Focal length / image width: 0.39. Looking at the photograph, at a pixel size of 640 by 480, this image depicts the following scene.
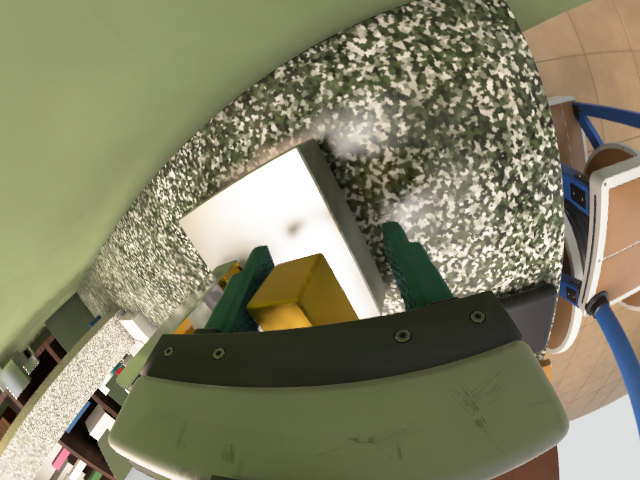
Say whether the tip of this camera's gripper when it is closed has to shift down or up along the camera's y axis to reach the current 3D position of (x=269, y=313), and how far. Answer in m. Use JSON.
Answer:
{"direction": "down", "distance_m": 0.026}

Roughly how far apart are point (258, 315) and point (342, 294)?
0.144 ft

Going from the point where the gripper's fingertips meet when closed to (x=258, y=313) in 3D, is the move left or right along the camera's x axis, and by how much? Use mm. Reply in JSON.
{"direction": "left", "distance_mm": 31}

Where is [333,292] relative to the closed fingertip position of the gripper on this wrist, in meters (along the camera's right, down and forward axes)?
(0.003, 0.020, -0.037)

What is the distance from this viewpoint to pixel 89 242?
262mm

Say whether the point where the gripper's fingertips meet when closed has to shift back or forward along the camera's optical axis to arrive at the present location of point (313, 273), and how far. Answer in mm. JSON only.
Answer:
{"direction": "back", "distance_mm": 47}

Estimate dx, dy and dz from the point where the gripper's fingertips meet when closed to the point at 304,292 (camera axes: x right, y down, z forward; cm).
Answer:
(-1.0, 1.6, -5.7)

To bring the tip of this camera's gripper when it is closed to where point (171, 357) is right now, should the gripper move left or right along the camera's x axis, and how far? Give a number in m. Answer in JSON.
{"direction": "left", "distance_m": 0.051}

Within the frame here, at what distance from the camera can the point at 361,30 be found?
117 millimetres

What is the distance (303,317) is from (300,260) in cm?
3.3

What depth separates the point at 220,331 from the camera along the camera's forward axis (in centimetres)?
8.7

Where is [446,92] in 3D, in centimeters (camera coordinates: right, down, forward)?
(8.0, -9.3, 12.2)

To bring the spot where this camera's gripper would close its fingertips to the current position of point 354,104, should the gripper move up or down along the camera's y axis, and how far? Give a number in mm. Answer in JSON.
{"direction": "up", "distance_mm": 94}

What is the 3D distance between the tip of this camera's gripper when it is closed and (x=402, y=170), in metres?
0.074

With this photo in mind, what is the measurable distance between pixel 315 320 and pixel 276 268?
0.130ft

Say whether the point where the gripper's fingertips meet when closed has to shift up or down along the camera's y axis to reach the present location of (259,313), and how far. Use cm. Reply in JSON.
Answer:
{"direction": "down", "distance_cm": 2.7}

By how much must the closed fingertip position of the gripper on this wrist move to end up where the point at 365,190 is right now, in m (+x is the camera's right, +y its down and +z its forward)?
(0.029, -0.041, 0.022)

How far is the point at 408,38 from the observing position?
0.365ft

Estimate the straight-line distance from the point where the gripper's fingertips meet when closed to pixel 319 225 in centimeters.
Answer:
1.6

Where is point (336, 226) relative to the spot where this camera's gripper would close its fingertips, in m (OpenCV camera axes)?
(0.007, -0.013, 0.003)
